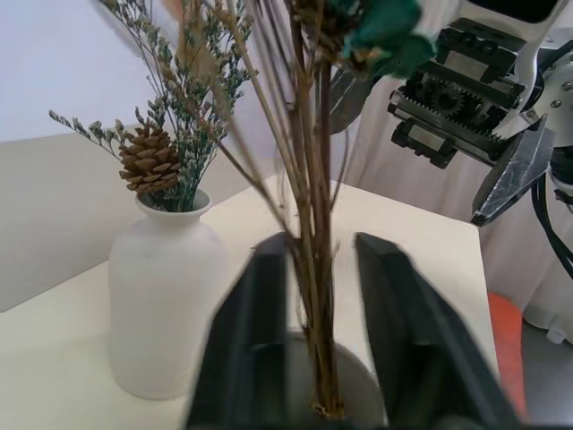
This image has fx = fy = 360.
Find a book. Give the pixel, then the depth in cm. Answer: I can't spot any book.
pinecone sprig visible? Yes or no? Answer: yes
